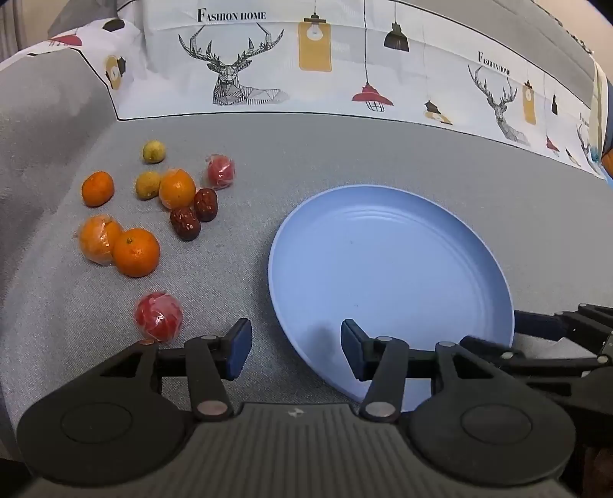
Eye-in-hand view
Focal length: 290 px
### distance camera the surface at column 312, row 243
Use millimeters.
223mm

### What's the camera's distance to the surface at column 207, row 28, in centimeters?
37.3cm

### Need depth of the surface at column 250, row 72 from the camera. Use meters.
0.415m

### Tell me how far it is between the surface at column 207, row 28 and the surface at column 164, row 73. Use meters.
0.114m

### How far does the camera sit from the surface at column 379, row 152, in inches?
13.5in

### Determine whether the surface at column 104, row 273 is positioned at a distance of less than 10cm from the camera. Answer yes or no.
no

